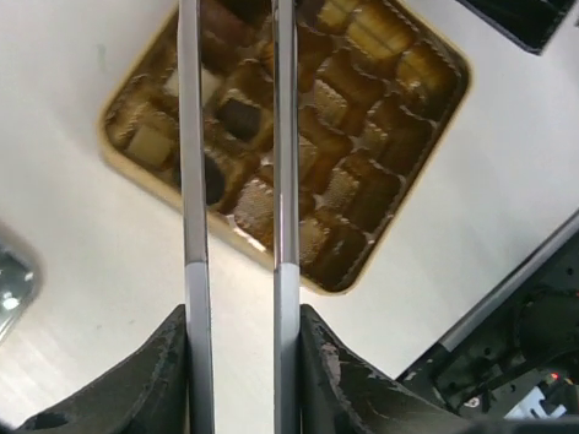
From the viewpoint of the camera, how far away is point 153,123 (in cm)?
32.0

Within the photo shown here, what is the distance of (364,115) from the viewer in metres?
0.348

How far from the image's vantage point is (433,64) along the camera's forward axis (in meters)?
0.366

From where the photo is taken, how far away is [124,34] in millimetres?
337

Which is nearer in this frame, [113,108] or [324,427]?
[324,427]

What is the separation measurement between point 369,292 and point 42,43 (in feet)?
0.909

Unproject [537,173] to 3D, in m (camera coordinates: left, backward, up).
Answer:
(-0.201, -0.448, 0.035)

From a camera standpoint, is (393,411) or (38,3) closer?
(393,411)

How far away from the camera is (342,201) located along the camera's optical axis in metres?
0.345

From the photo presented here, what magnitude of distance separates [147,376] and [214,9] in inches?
11.11

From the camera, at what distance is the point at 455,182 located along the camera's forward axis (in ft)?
1.384

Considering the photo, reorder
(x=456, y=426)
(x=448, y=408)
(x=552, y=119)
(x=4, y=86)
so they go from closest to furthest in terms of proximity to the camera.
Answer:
(x=456, y=426) → (x=4, y=86) → (x=448, y=408) → (x=552, y=119)

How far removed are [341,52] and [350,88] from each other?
2.6cm

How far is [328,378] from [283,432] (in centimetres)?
3.5

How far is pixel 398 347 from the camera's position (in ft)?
1.332

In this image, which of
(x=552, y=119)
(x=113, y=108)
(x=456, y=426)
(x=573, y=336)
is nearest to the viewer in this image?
(x=456, y=426)

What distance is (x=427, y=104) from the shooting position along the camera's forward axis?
0.366 metres

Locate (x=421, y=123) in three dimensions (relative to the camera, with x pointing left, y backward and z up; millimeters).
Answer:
(-84, -354, 60)

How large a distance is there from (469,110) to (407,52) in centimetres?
9.4

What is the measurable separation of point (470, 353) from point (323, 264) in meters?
0.157

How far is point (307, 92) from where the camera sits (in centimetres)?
34.9

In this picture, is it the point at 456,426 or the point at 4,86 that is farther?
the point at 4,86

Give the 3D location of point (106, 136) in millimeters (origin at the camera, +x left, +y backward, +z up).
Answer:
(98, -280, 43)
